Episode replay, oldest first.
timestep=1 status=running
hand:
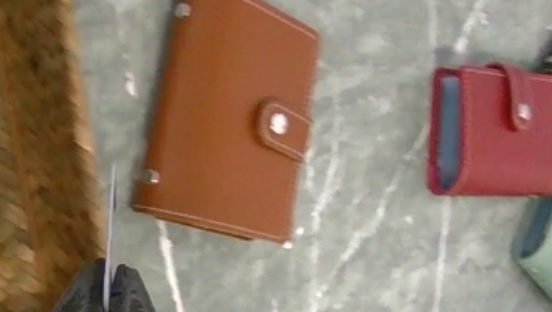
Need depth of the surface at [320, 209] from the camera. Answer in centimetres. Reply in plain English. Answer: Depth: 35.9 centimeters.
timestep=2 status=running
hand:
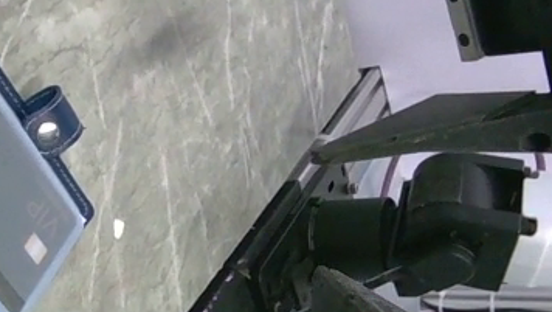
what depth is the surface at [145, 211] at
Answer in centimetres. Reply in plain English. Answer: Somewhere near 35.1 centimeters.
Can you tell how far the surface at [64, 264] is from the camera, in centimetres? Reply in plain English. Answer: Looks like 28.9 centimeters.
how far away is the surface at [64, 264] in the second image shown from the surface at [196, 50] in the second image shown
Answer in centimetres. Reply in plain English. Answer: Roughly 17.7 centimeters.
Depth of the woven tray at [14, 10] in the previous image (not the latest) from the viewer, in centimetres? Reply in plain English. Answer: It's 23.1 centimeters away.
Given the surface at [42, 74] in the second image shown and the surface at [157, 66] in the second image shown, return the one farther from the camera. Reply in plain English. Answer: The surface at [157, 66] in the second image shown, I'd say.
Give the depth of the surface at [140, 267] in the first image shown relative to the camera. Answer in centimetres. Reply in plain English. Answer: The camera is 28.7 centimeters from the surface at [140, 267] in the first image shown.
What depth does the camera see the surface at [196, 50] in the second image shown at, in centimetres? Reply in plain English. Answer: About 41.7 centimeters.
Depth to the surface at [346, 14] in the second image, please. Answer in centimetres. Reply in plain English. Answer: 68.8 centimeters or so.
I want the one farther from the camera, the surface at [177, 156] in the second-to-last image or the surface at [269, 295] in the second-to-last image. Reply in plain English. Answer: The surface at [269, 295] in the second-to-last image is the more distant one.
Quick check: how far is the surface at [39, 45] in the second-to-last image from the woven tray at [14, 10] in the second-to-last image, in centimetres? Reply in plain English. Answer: That's roughly 2.3 centimeters.
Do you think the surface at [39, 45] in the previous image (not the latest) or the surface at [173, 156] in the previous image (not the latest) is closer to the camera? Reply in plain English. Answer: The surface at [39, 45] in the previous image (not the latest).
